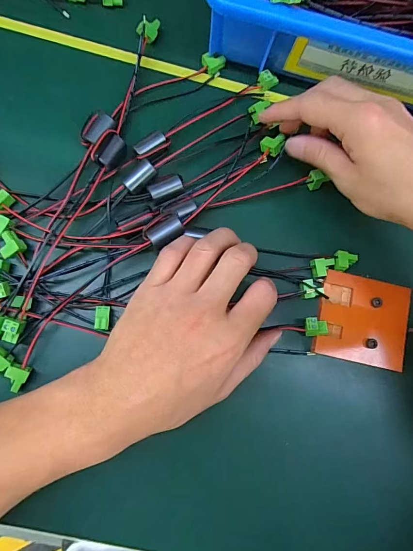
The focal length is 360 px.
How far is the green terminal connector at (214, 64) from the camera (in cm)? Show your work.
Edges: (201, 63), (225, 63)
Actual size ~ 2.3 cm
Size in pixels = 225 - 201 = 24 px
Distance from the camera = focal length * actual size / size in pixels = 360 * 2.3 / 24 = 34.5 cm
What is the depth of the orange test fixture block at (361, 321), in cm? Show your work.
Edges: (319, 311), (407, 331)
Actual size ~ 7.6 cm
Size in pixels = sqrt((407 - 319)**2 + (331 - 311)**2) = 90 px
Distance from the camera = focal length * actual size / size in pixels = 360 * 7.6 / 90 = 30.4 cm
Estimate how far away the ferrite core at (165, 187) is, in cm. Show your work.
Edges: (149, 195), (182, 181)
Actual size ~ 3.0 cm
Size in pixels = sqrt((182 - 149)**2 + (195 - 181)**2) = 36 px
Distance from the camera = focal length * actual size / size in pixels = 360 * 3.0 / 36 = 30.0 cm
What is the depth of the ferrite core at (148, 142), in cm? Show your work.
Edges: (135, 152), (163, 134)
Actual size ~ 2.8 cm
Size in pixels = sqrt((163 - 135)**2 + (152 - 134)**2) = 33 px
Distance from the camera = focal length * actual size / size in pixels = 360 * 2.8 / 33 = 30.5 cm
